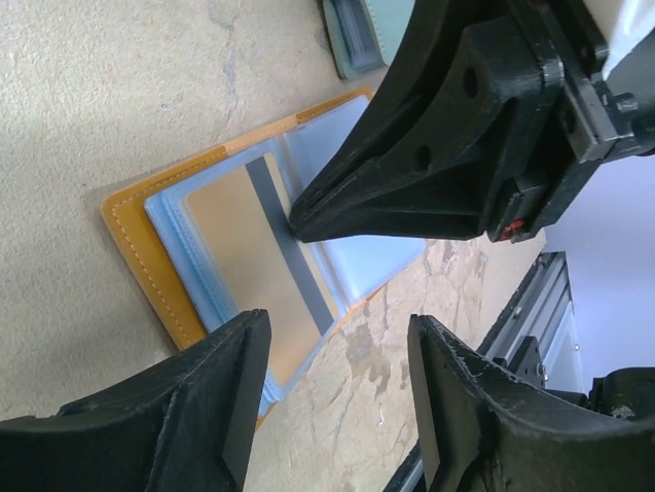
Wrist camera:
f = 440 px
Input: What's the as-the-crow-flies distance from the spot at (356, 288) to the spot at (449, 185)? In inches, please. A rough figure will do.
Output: Roughly 3 in.
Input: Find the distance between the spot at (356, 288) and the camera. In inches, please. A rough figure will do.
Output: Roughly 9 in.
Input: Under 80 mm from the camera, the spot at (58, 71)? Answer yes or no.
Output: No.
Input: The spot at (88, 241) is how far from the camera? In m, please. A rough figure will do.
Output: Roughly 0.14 m.
